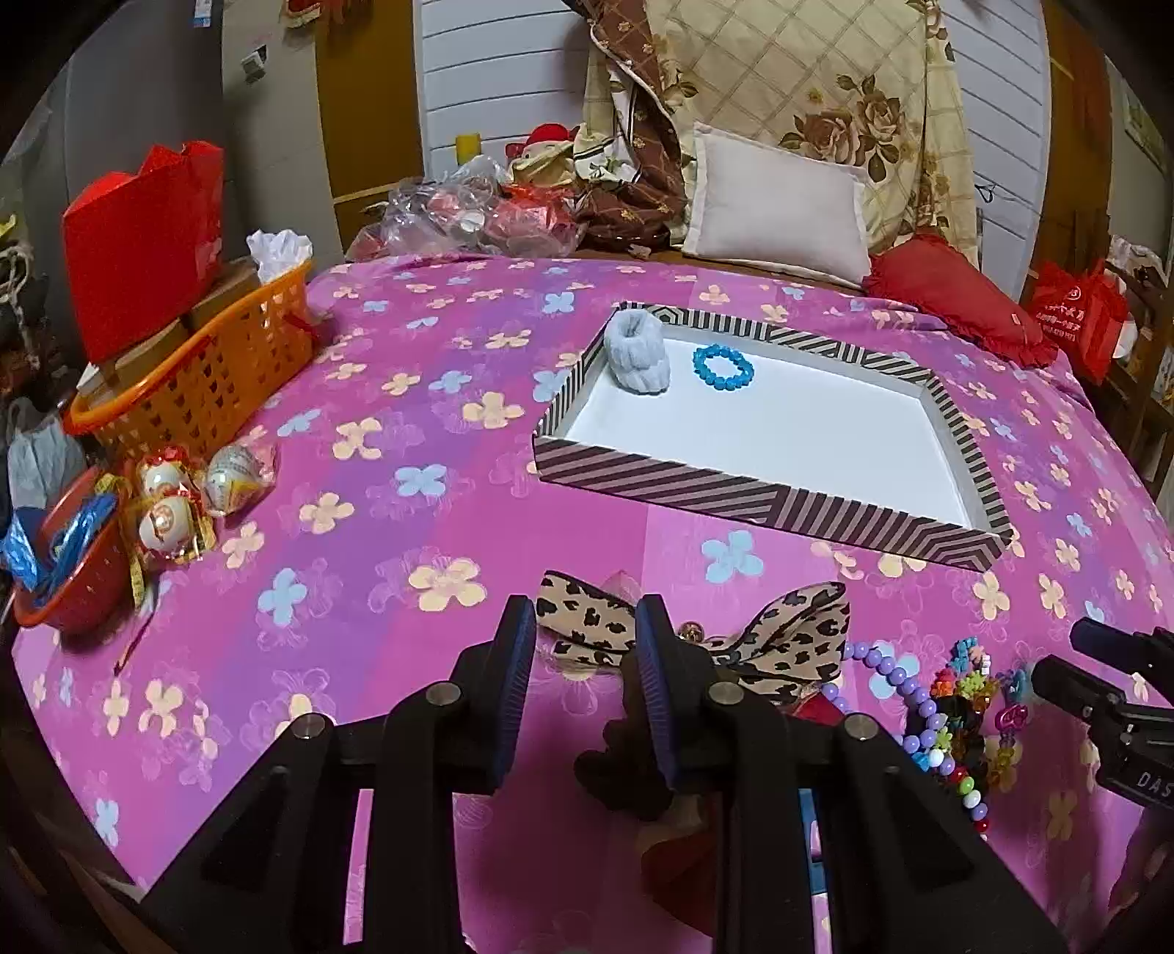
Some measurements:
What's the grasp width for the white fluffy scrunchie (centimetres)? Tell me briefly.
4.6 centimetres or so.
Checking: how far is the white fluffy scrunchie seen at x=633, y=343 from the leopard-print fabric bow seen at x=789, y=650 (centimetres)? Tell me briefly.
I get 24.3 centimetres.
How do the white fluffy scrunchie and the leopard-print fabric bow compare, which is closer to the camera? Tell me briefly.
The leopard-print fabric bow is nearer.
